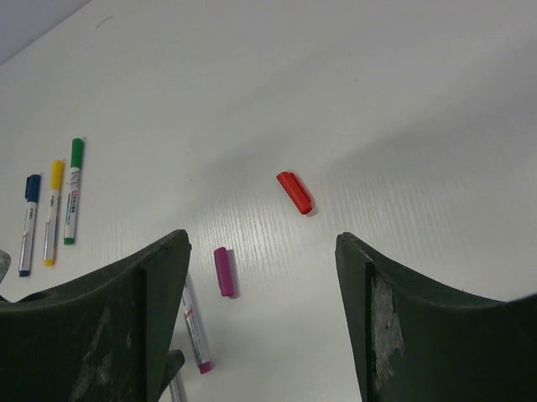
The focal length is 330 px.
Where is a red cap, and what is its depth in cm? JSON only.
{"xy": [294, 193], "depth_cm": 27.8}
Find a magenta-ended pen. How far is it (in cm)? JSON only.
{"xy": [195, 335], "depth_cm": 28.5}
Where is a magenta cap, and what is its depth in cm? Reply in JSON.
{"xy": [223, 270], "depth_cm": 28.8}
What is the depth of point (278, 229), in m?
0.285
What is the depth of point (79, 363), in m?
0.065
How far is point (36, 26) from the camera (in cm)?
55.3
